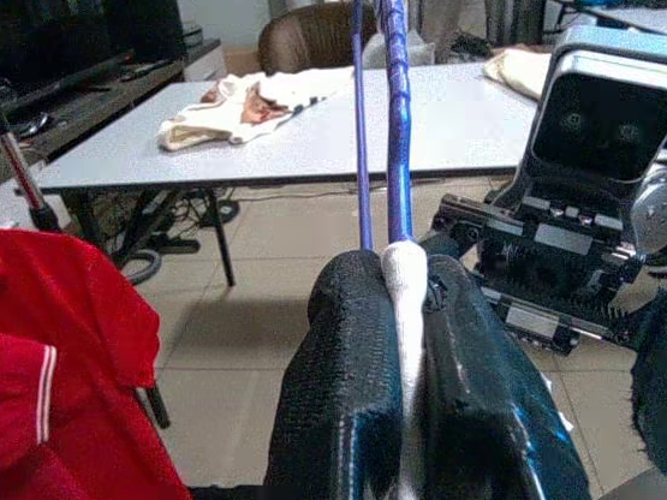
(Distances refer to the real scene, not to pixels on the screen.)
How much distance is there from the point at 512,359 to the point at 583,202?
129 mm

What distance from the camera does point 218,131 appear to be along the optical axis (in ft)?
3.141

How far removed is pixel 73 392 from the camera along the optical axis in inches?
26.41

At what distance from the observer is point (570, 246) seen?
0.538 feet

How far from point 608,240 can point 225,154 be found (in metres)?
0.831

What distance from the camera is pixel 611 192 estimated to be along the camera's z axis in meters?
0.171

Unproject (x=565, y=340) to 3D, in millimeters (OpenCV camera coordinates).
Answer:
(80, 32, 166)

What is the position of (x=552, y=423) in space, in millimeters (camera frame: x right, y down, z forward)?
(28, 22, 61)

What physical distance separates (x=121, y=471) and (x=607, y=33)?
0.839 meters

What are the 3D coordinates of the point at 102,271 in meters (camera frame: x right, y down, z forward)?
(-0.301, 0.028, 0.647)

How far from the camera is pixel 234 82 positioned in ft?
3.441

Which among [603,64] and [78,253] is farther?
[78,253]

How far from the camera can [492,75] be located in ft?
3.815

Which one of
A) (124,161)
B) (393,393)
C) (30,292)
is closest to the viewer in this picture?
(393,393)

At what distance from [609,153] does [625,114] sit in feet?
0.048

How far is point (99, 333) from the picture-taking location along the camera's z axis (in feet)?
2.144

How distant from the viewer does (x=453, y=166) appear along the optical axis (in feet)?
2.517

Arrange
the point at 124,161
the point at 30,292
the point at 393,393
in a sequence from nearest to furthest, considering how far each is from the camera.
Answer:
the point at 393,393 → the point at 30,292 → the point at 124,161

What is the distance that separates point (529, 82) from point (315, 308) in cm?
108.7

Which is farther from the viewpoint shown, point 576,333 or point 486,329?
point 576,333

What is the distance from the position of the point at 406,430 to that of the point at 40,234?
2.115 ft

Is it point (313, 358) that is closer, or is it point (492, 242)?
point (313, 358)

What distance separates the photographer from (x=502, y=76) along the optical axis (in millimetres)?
1109
